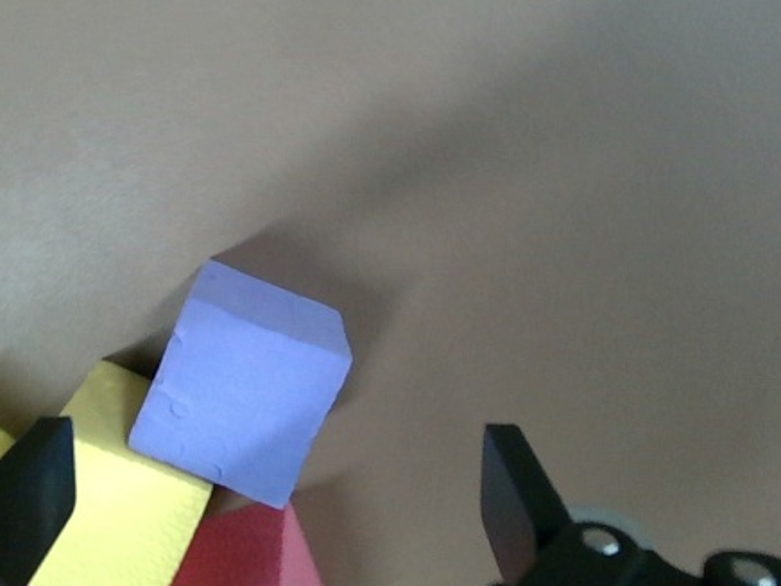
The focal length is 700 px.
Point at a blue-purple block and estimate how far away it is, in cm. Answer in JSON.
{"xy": [255, 364], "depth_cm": 23.5}
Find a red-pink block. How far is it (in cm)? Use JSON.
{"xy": [248, 567], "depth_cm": 26.3}
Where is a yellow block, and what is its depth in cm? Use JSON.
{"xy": [120, 549], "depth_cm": 23.7}
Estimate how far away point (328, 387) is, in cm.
23.7
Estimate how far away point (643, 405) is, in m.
0.304
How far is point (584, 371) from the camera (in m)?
0.300
